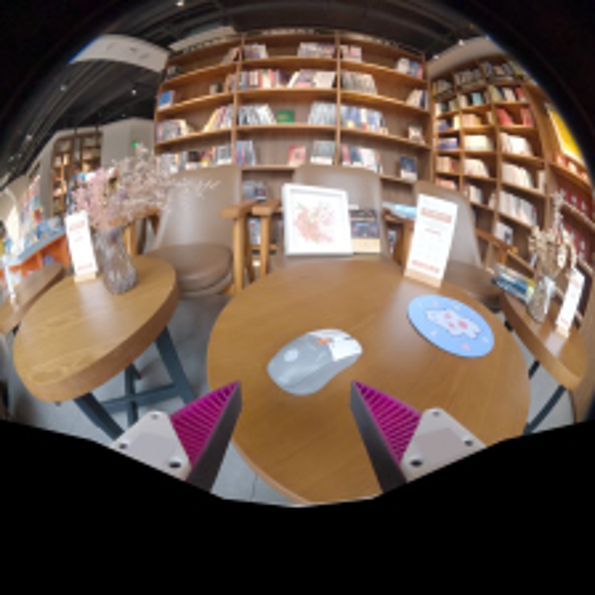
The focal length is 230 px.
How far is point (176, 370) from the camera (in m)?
0.639
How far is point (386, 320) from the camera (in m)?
0.387
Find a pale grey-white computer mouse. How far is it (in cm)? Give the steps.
Location: (314, 351)
Edge pixels: (298, 339), (329, 378)
Size in pixels = sqrt((329 - 298)**2 + (378 - 339)**2) = 50 px
Physical size ~ 6.2 cm
Depth = focal length * physical size / size in pixels = 230 * 6.2 / 50 = 28.5 cm
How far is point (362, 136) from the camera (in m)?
1.669
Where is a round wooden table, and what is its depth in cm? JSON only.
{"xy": [280, 426], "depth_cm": 21.3}
